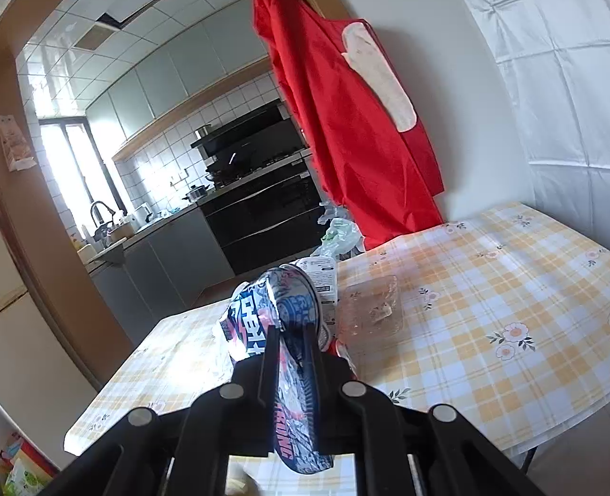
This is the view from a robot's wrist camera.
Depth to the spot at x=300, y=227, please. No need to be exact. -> It's about 7 feet away.
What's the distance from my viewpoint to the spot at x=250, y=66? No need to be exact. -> 7 feet from the camera.
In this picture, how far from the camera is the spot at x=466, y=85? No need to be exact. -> I'd estimate 2 feet.
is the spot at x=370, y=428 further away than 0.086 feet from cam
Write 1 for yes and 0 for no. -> 1
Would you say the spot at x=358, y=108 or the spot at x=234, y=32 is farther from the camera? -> The farther one is the spot at x=234, y=32.
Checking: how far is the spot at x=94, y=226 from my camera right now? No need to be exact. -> Looks like 7 feet.
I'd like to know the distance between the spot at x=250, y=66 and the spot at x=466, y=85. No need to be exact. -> Roughly 7 feet in a straight line.
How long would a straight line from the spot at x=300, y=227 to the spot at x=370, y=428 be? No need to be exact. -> Roughly 7 feet in a straight line.
